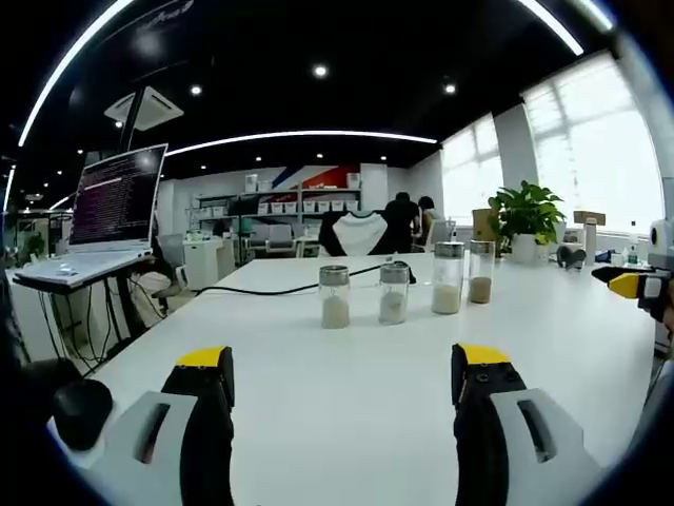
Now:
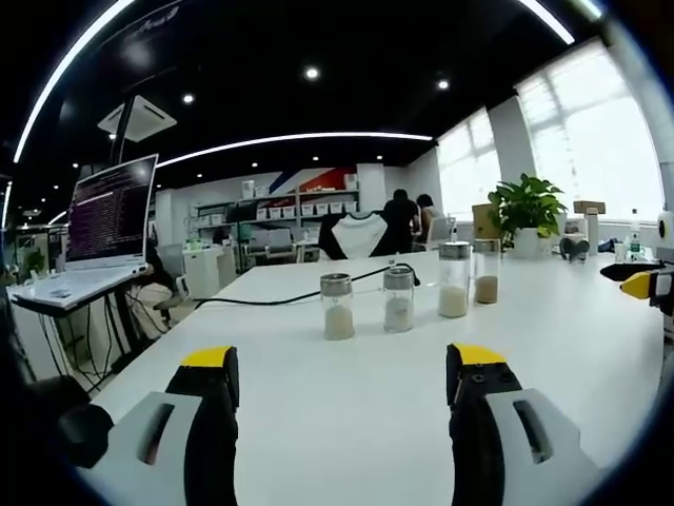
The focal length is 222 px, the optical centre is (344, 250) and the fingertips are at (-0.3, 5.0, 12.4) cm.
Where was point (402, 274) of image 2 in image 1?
[399, 268]
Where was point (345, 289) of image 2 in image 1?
[343, 280]
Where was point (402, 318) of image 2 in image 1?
[396, 312]
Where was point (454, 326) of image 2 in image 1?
[446, 322]
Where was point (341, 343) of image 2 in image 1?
[337, 332]
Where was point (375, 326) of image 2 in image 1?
[370, 318]
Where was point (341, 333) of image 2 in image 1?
[337, 322]
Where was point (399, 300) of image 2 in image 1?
[394, 295]
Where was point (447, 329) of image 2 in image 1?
[439, 324]
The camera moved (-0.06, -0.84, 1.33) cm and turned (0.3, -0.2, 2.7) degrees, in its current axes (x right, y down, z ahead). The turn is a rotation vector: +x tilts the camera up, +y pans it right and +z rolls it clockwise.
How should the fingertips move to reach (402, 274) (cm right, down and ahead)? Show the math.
In image 1: (399, 268)
Lens distortion: small
Without the rotation = (399, 268) rotated by (-0.3, 0.2, -2.7) degrees = (401, 267)
Disparity in y = 267 - 274 = -7 px, too small to triangulate
Depth by eye: about 30.4 cm
Right of the camera: about 8.3 cm
Down from the camera: about 3.3 cm
From the fingertips = (right, down, depth) - fingertips = (8.3, 3.3, 30.4) - (-0.3, 5.0, 12.4) = (8.6, -1.7, 18.0) cm
Is that point where the fingertips would close? no
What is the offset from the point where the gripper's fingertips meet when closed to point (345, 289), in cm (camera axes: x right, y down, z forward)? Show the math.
In image 1: (343, 280)
Lens distortion: small
Without the rotation = (343, 280) rotated by (-0.3, 0.2, -2.7) degrees = (345, 281)
Disparity in y = 281 - 289 = -8 px, too small to triangulate
Depth by eye: about 29.8 cm
Right of the camera = (x - centre x) * depth / focal length = (345 - 344) * 29.8 / 222 = 0.1 cm
Down from the camera = (y - centre y) * depth / focal length = (289 - 250) * 29.8 / 222 = 5.2 cm
From the fingertips = (right, down, depth) - fingertips = (0.1, 5.2, 29.8) - (-0.3, 5.0, 12.4) = (0.4, 0.2, 17.4) cm
Is that point where the fingertips would close? no
